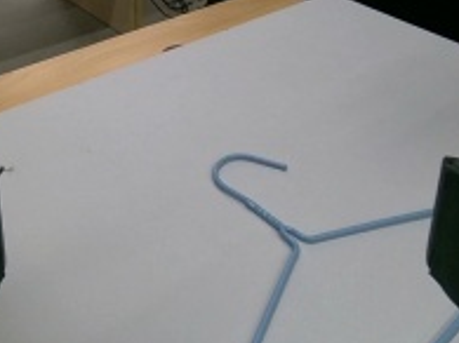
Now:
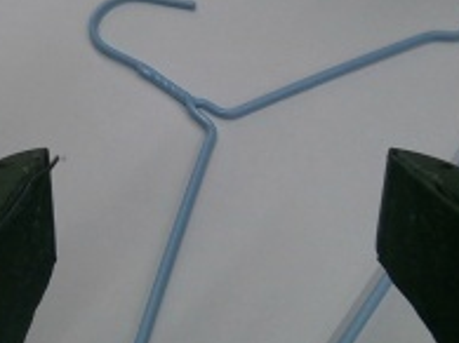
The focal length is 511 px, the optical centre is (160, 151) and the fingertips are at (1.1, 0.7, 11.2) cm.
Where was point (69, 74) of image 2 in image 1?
[197, 199]
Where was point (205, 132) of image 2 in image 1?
[292, 249]
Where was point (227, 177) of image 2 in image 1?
[306, 280]
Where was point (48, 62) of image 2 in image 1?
[183, 190]
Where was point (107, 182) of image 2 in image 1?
[220, 272]
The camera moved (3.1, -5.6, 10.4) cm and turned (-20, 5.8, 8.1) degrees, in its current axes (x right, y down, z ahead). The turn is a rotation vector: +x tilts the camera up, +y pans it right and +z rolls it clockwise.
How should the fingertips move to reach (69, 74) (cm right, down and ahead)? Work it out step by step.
Match in image 1: (197, 199)
Lens distortion: small
Corrected for the turn = (197, 199) rotated by (20, -5.8, -8.1) degrees = (139, 16)
Parallax in x = 139 − 69 = 70 px
Pixels from centre = 139 − 160 = -21 px
Depth = (focal length × move right − pixels from centre × move ahead) / parallax = (511 × 3.1 − (-21) × 10.4) / 70 = (1584.1 − (-218.4)) / 70 = 1802.5 / 70 = 25.8 cm
Right of the camera = (x − centre x) × depth / focal length = (69 − 160) × 25.8 / 511 = -4.6 cm
Down from the camera = (y − centre y) × depth / focal length = (74 − 151) × 25.8 / 511 = -3.9 cm
From the fingertips = (right, down, depth) − fingertips = (-4.6, -3.9, 25.8) − (1.1, 0.7, 11.2) = (-5.7, -4.6, 14.6) cm
Between the fingers? no
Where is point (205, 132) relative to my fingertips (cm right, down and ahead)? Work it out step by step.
Match in image 1: (292, 249)
Lens distortion: small
Corrected for the turn = (292, 249) rotated by (20, -5.8, -8.1) degrees = (237, 53)
Parallax in y = 53 − 132 = -79 px
Pixels from centre = 53 − 151 = -98 px
Depth = (focal length × move down − pixels from centre × move ahead) / parallax = (511 × (-5.6) − (-98) × 10.4) / (-79) = (-2861.6 − (-1019.2)) / (-79) = -1842.4 / (-79) = 23.3 cm
Right of the camera = (x − centre x) × depth / focal length = (205 − 160) × 23.3 / 511 = 2.1 cm
Down from the camera = (y − centre y) × depth / focal length = (132 − 151) × 23.3 / 511 = -0.9 cm
From the fingertips = (right, down, depth) − fingertips = (2.1, -0.9, 23.3) − (1.1, 0.7, 11.2) = (1.0, -1.6, 12.1) cm
Between the fingers? no
